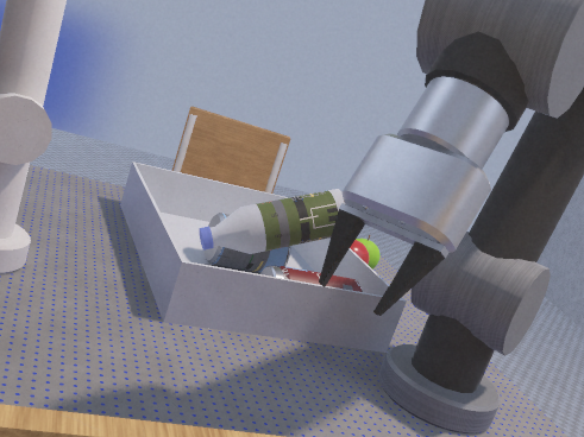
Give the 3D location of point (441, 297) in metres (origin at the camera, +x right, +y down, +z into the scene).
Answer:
(0.163, 0.086, 0.763)

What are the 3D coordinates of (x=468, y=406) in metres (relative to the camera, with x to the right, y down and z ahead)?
(0.189, 0.202, 0.755)

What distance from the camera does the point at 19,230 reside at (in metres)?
0.810

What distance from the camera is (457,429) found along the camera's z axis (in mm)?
759

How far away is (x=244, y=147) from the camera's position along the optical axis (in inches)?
111.56

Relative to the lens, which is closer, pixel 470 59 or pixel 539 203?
pixel 470 59

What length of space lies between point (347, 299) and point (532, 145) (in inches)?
11.08

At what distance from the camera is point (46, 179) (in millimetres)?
1138

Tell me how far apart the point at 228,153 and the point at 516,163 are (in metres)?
2.126

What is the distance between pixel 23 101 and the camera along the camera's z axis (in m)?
0.715

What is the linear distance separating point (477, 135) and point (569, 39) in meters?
0.093

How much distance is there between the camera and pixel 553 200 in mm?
759

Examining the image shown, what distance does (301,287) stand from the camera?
833 millimetres

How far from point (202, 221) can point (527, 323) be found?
588mm

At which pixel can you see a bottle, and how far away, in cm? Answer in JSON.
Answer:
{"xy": [276, 223], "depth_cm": 92.7}

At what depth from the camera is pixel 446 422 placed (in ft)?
2.478

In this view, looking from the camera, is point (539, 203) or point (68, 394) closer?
point (68, 394)

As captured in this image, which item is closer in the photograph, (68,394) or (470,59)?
(470,59)
